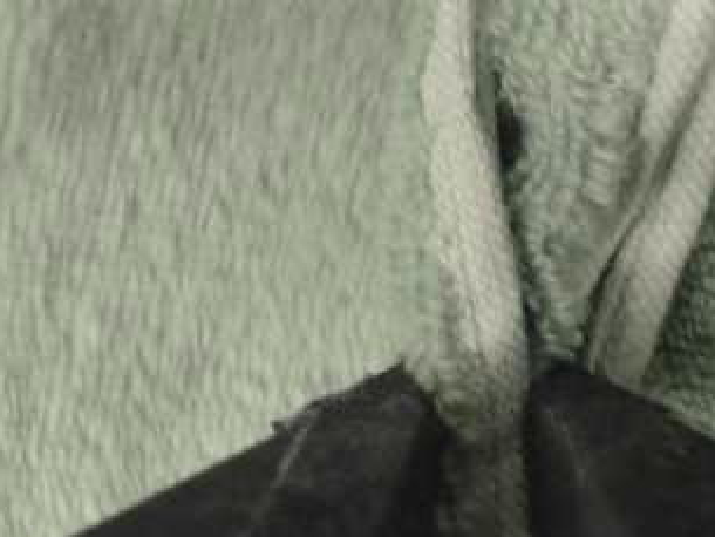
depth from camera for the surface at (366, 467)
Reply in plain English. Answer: Close to 4.3 inches.
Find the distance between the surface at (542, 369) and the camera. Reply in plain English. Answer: Looks like 5.4 inches.
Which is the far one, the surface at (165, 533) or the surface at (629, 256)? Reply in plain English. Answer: Probably the surface at (629, 256).
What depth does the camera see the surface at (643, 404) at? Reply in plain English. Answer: Looks like 4.9 inches.
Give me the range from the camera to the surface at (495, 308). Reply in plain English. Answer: Depth: 5.0 inches.
